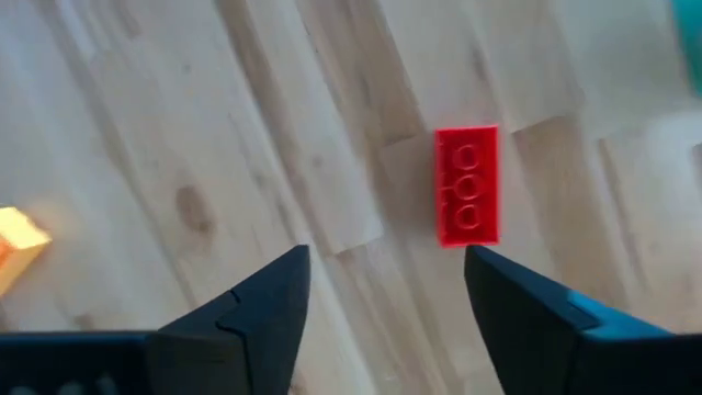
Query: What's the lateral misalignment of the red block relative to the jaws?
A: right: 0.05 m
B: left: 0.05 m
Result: A: right: 0.05 m
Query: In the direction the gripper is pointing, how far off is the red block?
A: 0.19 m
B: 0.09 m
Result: B: 0.09 m
